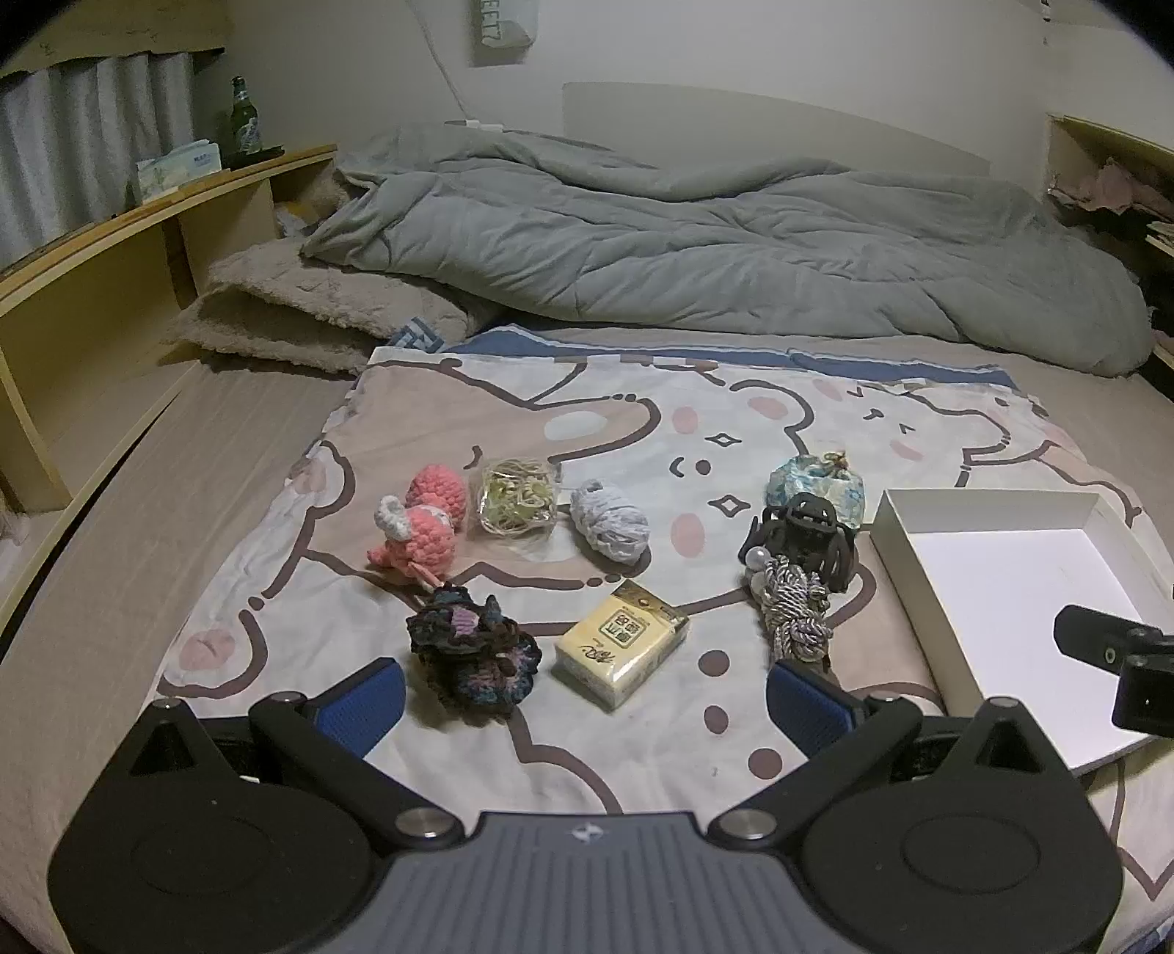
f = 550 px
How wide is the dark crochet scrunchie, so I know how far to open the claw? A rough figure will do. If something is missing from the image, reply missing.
6 cm
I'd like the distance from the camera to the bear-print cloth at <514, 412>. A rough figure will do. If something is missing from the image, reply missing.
59 cm
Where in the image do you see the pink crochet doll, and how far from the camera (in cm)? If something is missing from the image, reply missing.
<423, 525>, 38 cm
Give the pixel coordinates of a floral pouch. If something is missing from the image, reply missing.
<815, 481>
